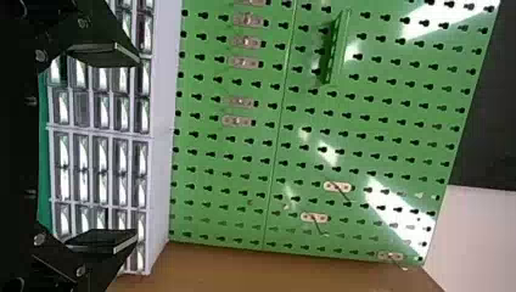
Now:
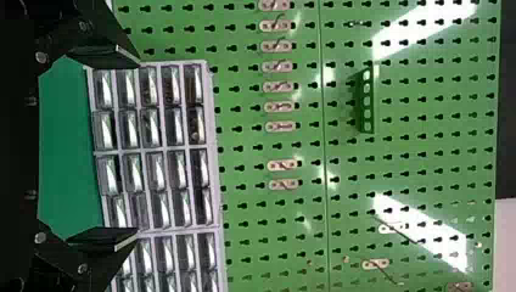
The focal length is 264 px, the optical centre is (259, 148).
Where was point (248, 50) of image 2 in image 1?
out of view
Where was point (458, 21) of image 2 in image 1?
out of view
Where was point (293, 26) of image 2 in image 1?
out of view
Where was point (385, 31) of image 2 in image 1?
out of view
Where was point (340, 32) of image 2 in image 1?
out of view
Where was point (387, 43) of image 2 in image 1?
out of view
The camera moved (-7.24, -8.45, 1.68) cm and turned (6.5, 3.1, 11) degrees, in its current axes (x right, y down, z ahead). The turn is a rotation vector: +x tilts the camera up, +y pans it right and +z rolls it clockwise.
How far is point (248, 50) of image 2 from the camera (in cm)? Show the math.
Same point in image 1: out of view, so can't triangulate
Depth by eye ≈ 70.5 cm
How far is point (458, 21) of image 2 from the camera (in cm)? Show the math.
Same point in image 1: out of view, so can't triangulate
Depth by eye ≈ 75.0 cm
